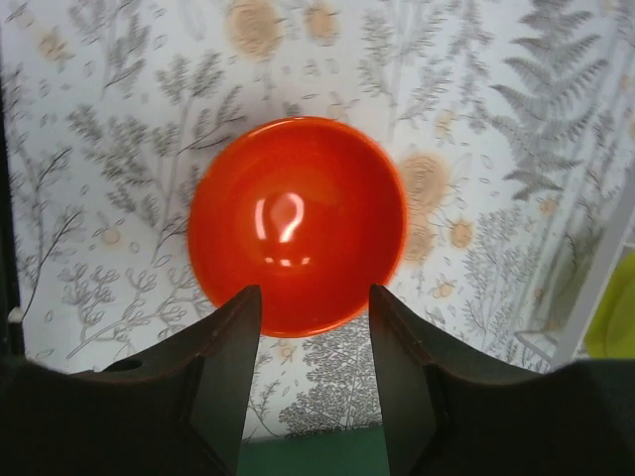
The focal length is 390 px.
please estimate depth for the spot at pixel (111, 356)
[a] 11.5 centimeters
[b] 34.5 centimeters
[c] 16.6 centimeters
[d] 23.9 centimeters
[d] 23.9 centimeters
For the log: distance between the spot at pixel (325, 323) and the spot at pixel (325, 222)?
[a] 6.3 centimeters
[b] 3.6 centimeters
[a] 6.3 centimeters
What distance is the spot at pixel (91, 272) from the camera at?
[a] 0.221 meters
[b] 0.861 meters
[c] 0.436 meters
[a] 0.221 meters
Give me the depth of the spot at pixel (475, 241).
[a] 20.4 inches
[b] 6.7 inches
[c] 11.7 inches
[c] 11.7 inches
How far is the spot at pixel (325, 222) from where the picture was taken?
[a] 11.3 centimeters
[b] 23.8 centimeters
[b] 23.8 centimeters
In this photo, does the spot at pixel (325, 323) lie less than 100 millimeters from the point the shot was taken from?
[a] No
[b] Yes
[a] No
